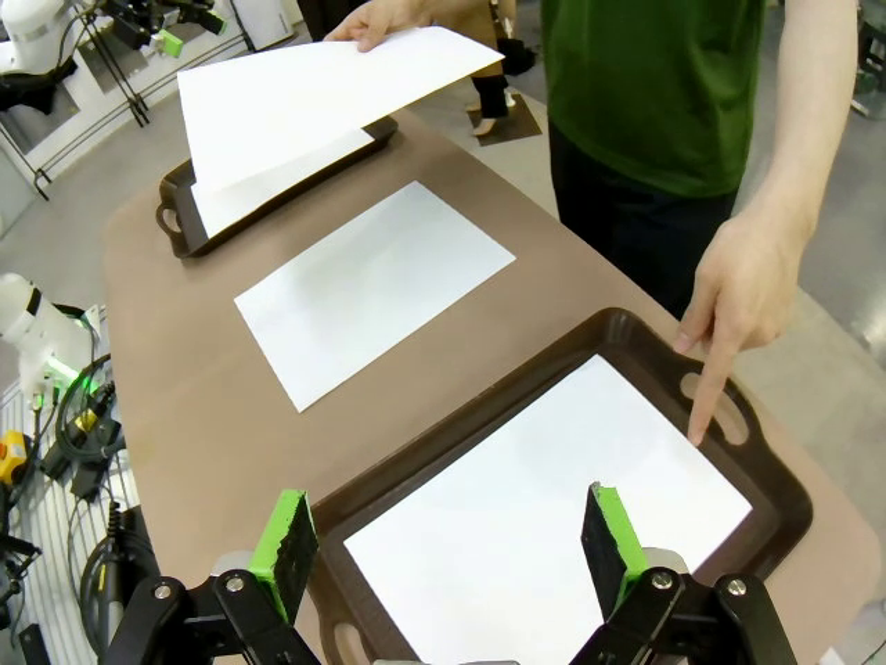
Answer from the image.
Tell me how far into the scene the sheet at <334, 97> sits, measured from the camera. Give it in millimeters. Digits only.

433

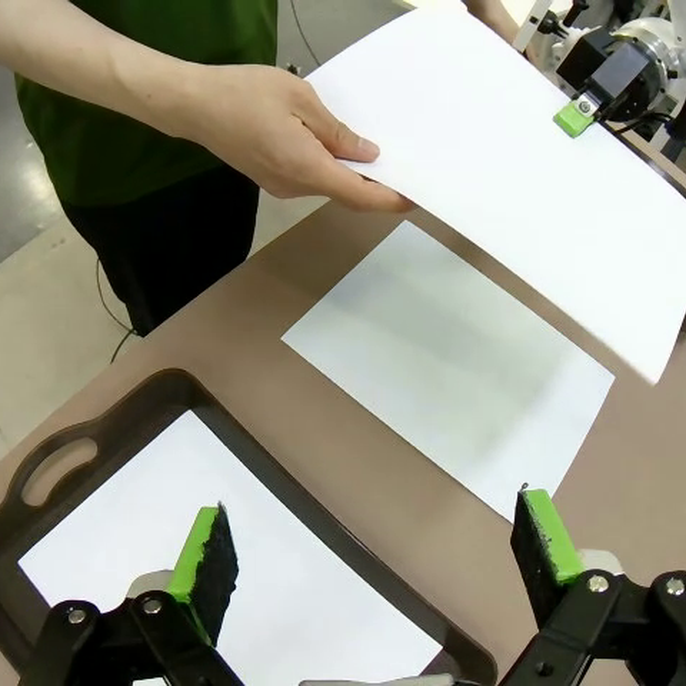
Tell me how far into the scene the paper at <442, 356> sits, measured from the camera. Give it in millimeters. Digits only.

501

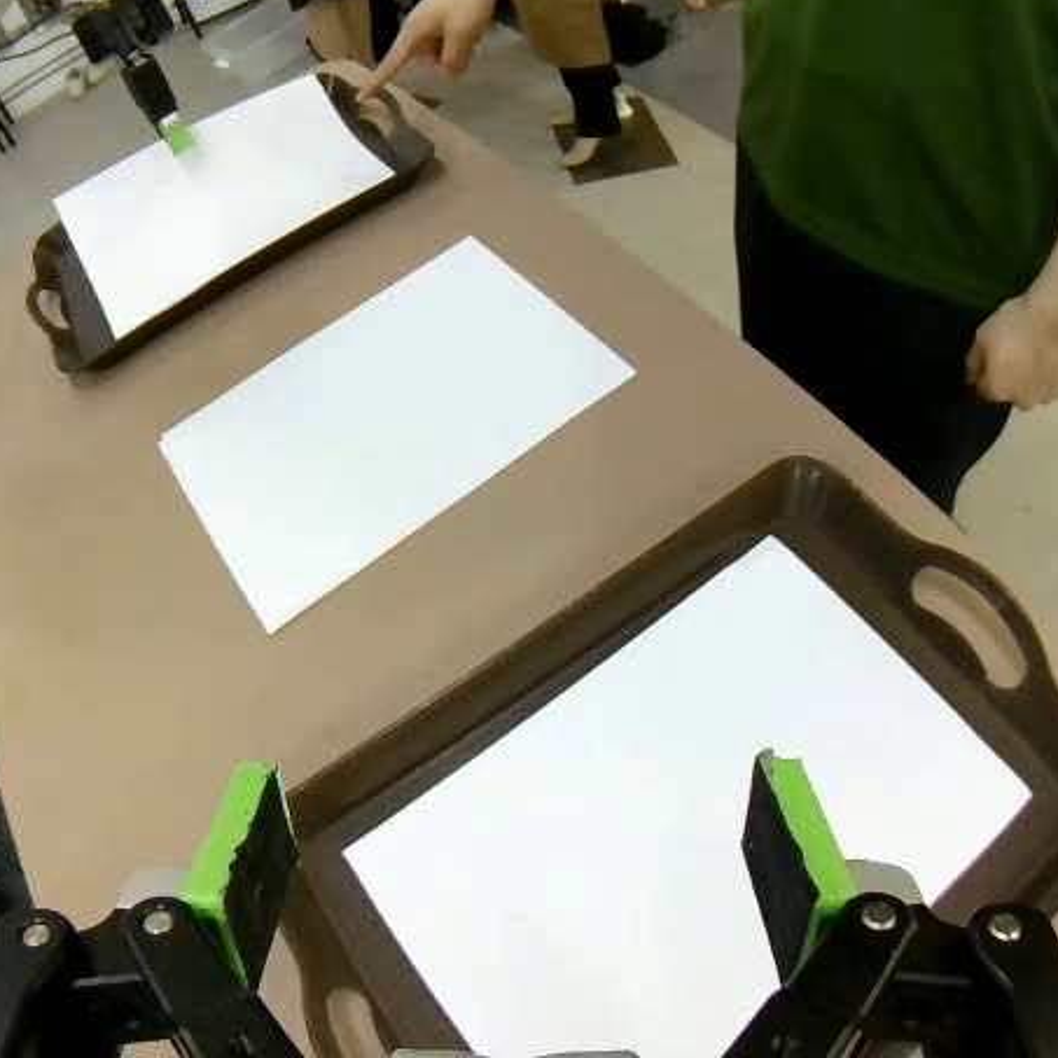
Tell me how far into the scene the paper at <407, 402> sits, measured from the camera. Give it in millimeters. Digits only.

585

